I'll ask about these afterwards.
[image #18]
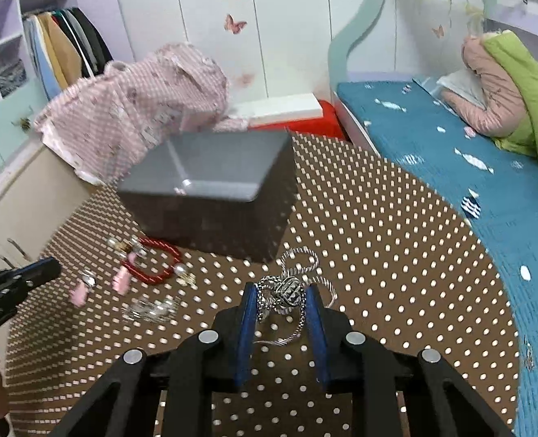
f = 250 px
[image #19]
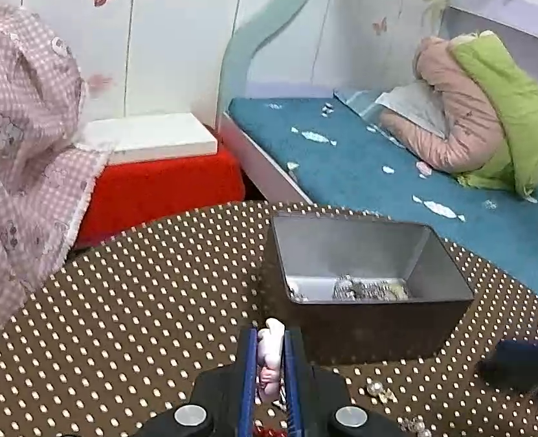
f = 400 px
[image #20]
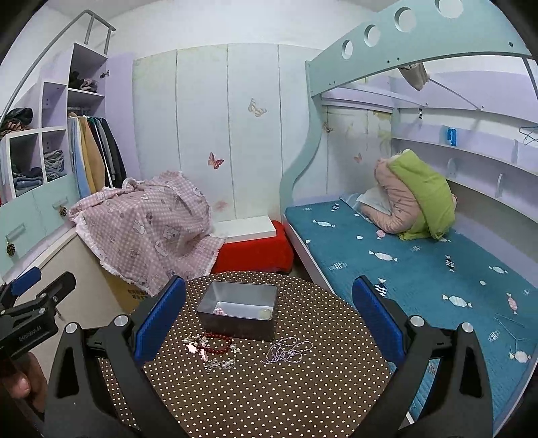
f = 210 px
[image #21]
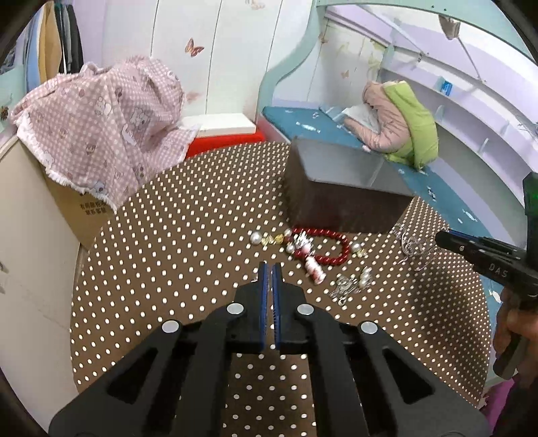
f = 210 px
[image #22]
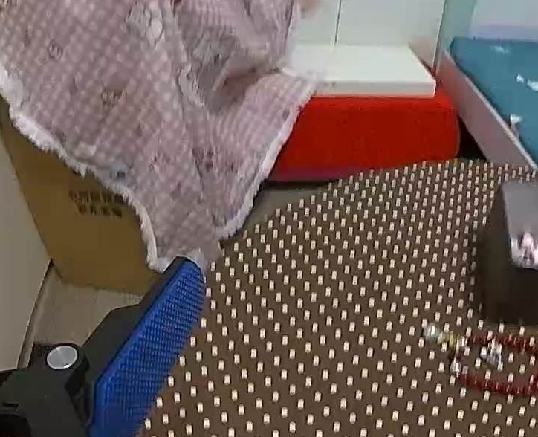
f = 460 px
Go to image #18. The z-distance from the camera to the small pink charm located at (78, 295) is 20.2 centimetres.
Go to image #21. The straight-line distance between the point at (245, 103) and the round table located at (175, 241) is 142.3 centimetres.
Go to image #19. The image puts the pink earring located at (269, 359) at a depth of 11.2 centimetres.
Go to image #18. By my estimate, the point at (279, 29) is 107.7 centimetres from the camera.
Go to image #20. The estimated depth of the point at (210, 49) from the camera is 113.8 centimetres.
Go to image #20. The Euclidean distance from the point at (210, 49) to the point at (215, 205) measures 128.7 centimetres.
